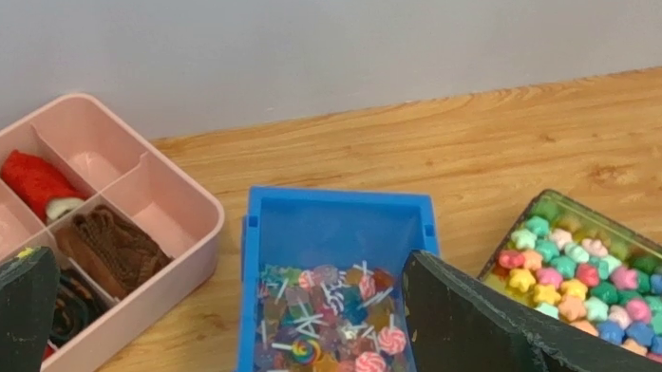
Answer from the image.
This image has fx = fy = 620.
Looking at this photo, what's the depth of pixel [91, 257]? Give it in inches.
Pixel [91, 257] sits about 19.4 inches away.
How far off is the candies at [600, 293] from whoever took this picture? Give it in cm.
The camera is 61.0 centimetres from the candies at [600, 293].
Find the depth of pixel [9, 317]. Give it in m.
0.109 metres.
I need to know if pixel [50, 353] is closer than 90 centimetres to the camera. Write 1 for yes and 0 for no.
1
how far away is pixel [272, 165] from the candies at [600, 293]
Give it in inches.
About 13.5 inches apart.
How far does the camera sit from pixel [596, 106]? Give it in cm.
Looks like 80.1 centimetres.
